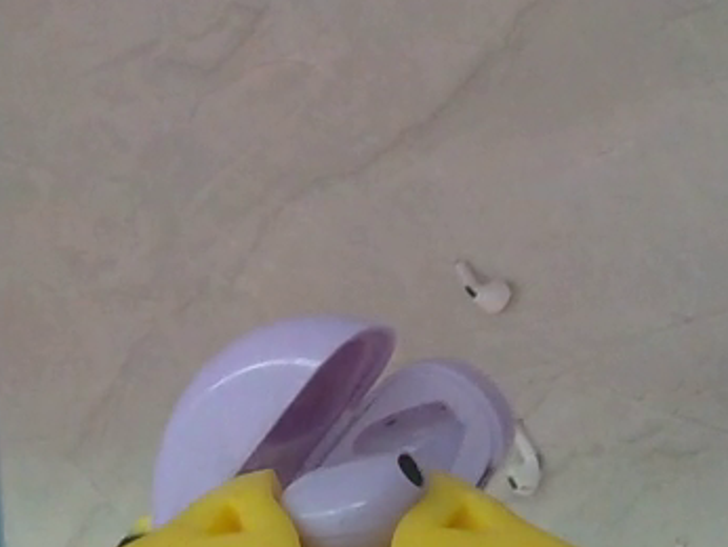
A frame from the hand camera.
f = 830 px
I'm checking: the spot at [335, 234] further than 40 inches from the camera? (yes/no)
no
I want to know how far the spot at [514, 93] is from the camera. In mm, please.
Looks like 393 millimeters.
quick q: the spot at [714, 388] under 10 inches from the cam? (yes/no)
no
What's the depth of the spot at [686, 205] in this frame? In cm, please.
Estimated at 34.9 centimeters.
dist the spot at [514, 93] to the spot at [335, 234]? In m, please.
Close to 0.125 meters.
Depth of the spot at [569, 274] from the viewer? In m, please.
Looks like 0.379 meters.
